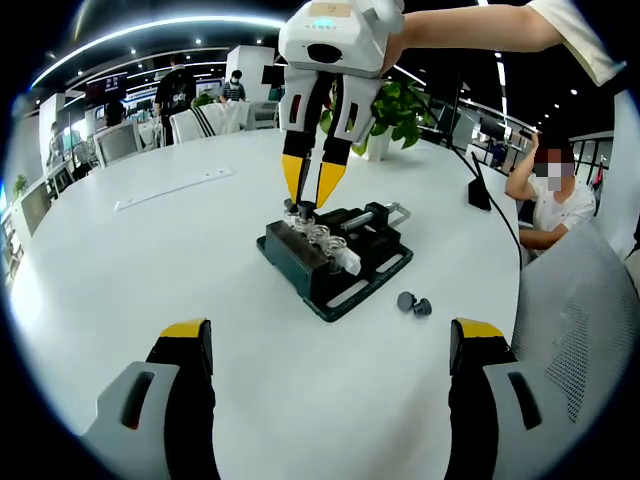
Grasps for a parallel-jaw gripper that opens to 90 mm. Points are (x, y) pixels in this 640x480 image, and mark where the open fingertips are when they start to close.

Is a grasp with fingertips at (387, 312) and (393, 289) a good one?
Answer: No

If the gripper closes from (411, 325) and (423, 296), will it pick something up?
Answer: Yes

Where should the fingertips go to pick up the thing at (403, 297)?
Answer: [[409, 321], [416, 295]]

